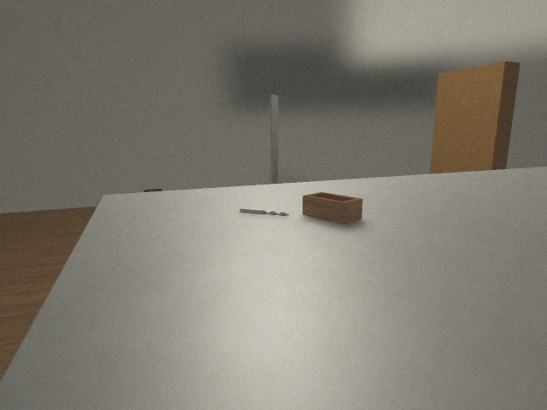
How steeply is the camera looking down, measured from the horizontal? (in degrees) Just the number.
12
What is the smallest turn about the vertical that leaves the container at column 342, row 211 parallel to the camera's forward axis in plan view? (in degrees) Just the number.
42
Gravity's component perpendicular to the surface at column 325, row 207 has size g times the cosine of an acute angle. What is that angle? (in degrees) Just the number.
90
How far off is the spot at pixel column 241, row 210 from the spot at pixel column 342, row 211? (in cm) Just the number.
17
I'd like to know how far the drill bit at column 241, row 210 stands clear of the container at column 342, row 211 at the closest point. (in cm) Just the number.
2
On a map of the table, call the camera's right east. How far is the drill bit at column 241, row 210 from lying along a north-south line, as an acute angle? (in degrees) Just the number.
68
